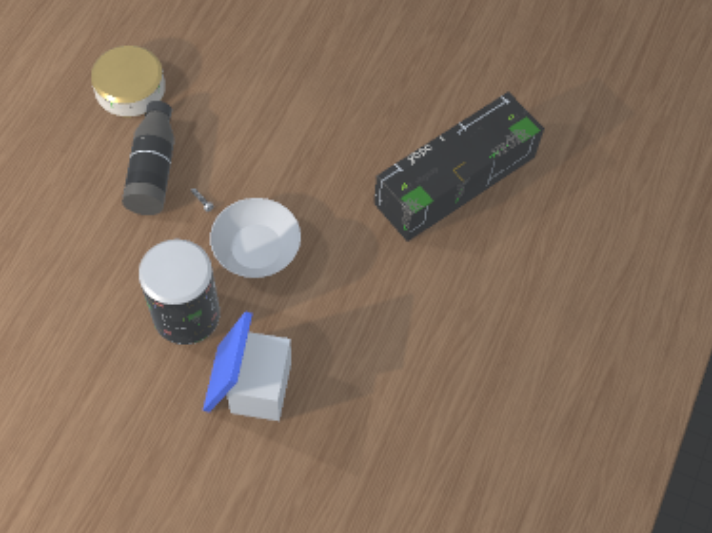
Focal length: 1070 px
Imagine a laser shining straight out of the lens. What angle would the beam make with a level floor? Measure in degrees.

62

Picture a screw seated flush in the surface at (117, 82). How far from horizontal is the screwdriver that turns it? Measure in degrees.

90

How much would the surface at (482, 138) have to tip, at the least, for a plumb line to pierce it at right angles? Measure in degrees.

0

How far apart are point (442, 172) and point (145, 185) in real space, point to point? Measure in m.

0.33

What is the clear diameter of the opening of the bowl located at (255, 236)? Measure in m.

0.10

